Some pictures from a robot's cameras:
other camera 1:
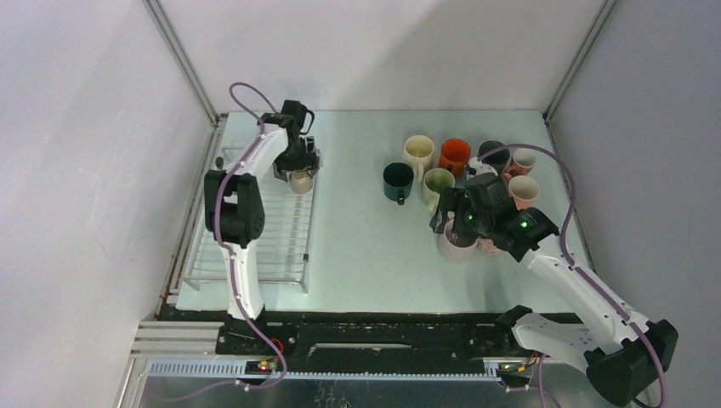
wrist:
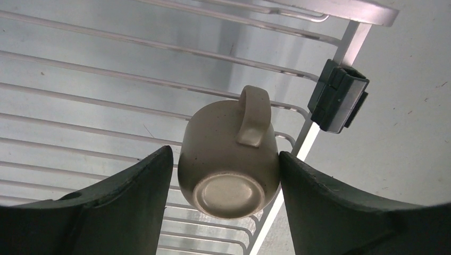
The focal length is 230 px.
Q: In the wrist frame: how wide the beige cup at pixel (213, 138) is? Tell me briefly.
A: It measures about 5.7 centimetres.
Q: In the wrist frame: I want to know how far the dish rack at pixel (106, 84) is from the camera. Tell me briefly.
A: About 19.6 centimetres.
